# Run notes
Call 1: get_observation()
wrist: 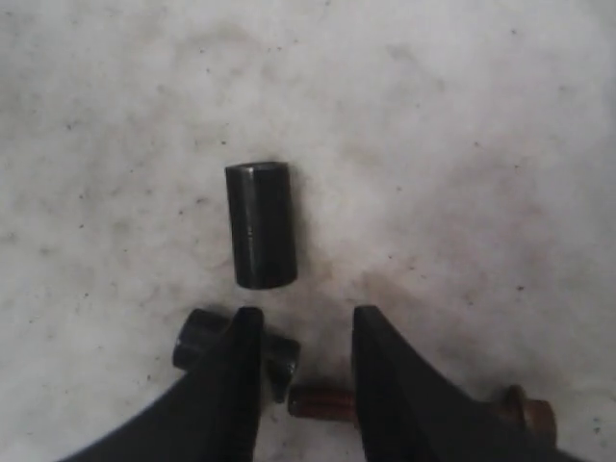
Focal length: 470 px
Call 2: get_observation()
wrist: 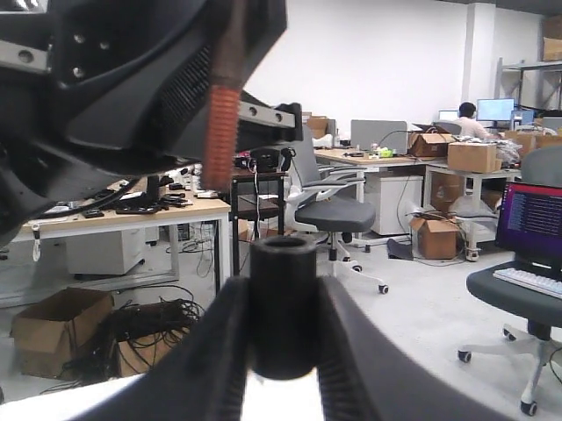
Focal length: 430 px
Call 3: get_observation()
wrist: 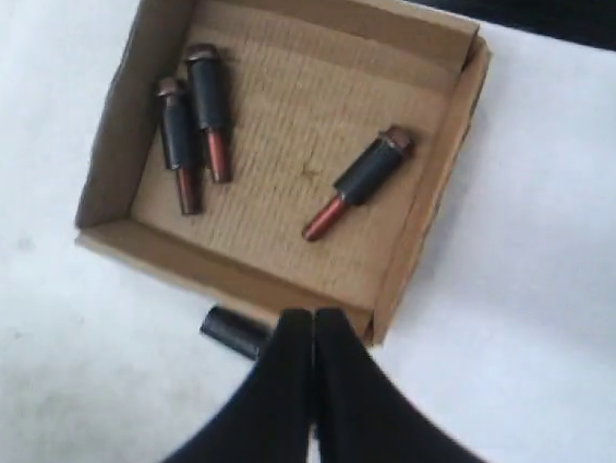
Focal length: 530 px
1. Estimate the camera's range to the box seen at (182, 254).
About 0.289 m.
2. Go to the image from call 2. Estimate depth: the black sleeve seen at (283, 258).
About 0.103 m.
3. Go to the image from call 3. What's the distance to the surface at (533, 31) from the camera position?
About 0.258 m.
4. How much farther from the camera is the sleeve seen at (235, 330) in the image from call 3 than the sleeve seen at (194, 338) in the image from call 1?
0.156 m.
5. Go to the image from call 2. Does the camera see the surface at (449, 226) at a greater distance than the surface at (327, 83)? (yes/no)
No.
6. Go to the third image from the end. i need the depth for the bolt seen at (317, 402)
About 0.141 m.
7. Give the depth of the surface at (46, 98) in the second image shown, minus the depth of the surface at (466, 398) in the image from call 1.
0.060 m.
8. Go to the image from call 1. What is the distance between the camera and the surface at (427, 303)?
About 0.140 m.
